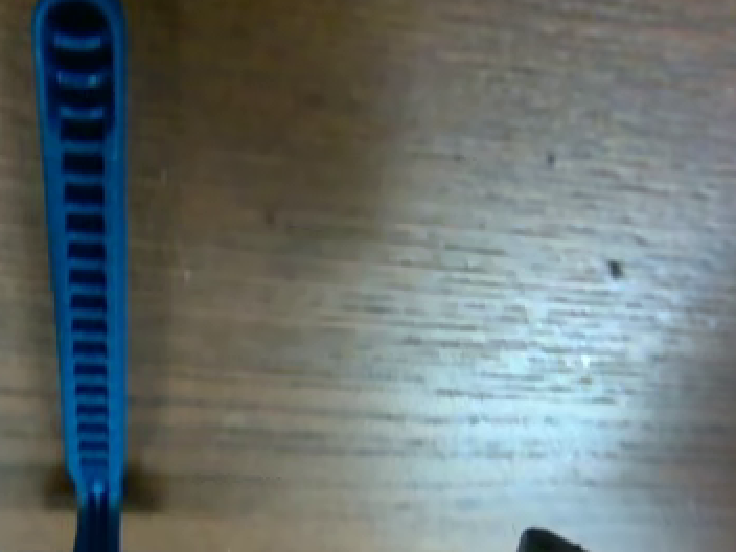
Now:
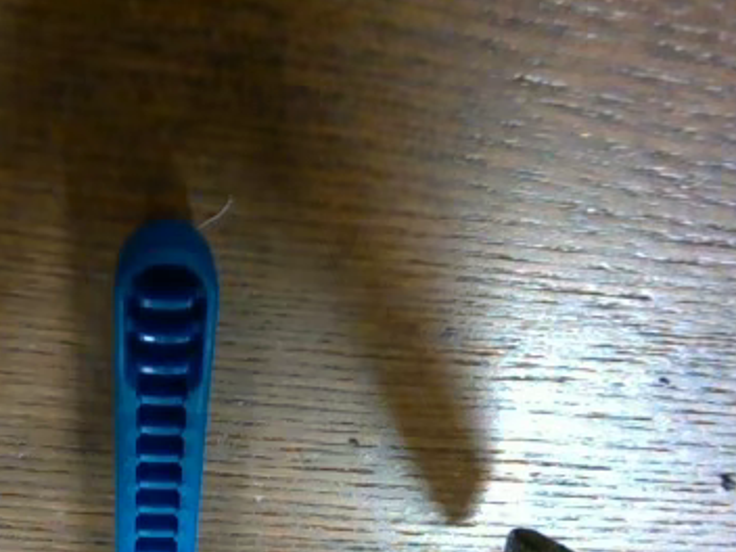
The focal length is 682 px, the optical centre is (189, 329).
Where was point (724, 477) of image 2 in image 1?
[612, 266]
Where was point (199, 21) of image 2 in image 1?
out of view
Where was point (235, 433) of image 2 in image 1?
[160, 207]
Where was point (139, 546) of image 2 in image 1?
[73, 303]
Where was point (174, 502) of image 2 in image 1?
[101, 256]
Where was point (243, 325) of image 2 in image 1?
[162, 93]
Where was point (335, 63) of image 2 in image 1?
out of view
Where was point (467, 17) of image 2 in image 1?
out of view
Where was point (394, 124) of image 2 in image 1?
out of view
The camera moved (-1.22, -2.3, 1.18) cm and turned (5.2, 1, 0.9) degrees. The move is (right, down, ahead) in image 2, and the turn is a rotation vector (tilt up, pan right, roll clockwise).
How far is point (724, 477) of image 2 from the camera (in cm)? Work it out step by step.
Same point in image 1: (612, 266)
Lens distortion: too large to triangulate
Depth by eye ≈ 9.8 cm
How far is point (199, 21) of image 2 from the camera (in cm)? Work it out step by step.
Same point in image 1: out of view, so can't triangulate
Depth by eye ≈ 6.5 cm
